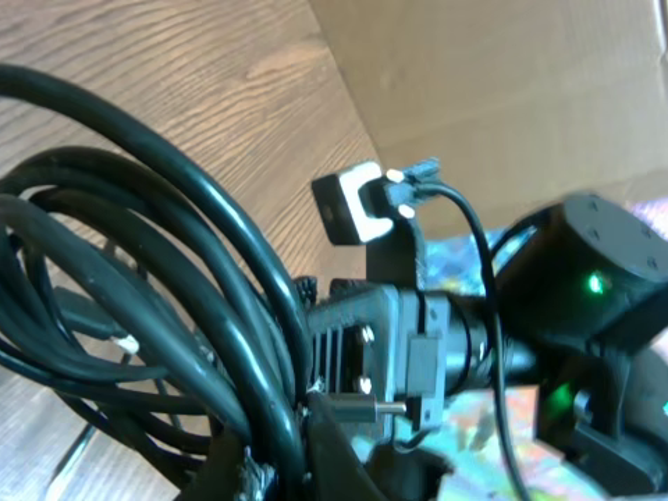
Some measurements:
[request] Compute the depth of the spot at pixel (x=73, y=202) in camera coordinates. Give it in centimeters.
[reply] Close to 8.6 cm.
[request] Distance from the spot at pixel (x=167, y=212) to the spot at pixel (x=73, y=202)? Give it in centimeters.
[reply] About 2.0 cm apart.
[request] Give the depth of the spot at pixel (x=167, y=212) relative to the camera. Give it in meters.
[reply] Approximately 0.087 m.
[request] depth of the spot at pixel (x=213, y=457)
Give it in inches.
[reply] It's 2.5 in away.
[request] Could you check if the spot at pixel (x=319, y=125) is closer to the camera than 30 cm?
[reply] Nope.
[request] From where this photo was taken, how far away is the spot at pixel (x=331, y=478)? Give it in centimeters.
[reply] I'd say 6.0 cm.
